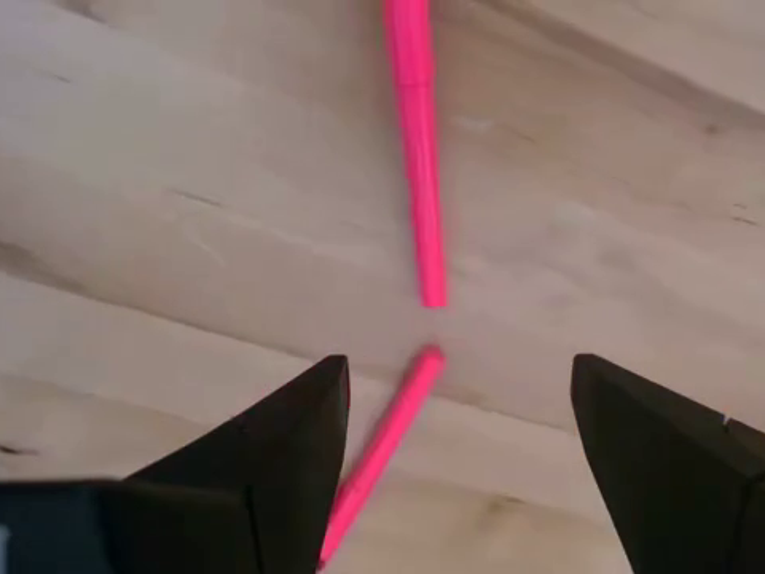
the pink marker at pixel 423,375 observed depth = 20 cm
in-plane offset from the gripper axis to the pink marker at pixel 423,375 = Left by 1 cm / down by 4 cm
